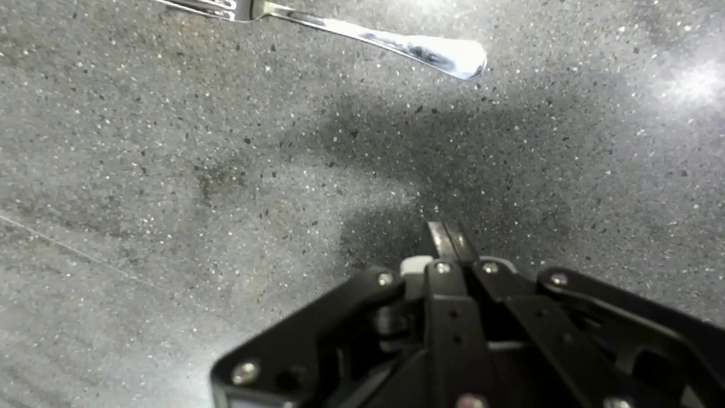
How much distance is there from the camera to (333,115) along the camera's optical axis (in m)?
0.26

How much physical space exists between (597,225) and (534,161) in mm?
62

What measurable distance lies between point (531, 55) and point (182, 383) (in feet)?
1.26

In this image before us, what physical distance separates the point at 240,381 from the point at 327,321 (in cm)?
2.5

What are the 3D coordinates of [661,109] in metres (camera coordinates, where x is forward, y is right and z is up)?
(0.238, 0.168, 0.055)

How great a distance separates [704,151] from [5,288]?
0.53 meters

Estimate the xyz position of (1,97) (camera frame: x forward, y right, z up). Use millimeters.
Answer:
(289, -253, 75)

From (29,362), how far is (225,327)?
0.21m

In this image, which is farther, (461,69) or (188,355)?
(188,355)

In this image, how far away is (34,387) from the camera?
1.334 feet

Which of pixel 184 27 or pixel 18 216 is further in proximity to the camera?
pixel 18 216

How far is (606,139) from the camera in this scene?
0.25m

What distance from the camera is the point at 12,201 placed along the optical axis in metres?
0.32

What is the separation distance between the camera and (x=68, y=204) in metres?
0.31

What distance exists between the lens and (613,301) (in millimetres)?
110

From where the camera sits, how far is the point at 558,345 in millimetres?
87

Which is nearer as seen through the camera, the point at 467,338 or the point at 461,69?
the point at 467,338

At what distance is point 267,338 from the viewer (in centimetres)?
9.6

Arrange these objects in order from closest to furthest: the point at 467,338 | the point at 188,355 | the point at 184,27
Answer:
the point at 467,338 → the point at 184,27 → the point at 188,355

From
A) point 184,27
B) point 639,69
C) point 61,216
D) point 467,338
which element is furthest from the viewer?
point 61,216

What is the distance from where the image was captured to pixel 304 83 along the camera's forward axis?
25.7 centimetres

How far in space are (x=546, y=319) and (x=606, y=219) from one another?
0.674ft

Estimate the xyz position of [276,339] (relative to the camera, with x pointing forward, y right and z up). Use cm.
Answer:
(9.5, -2.1, -3.1)
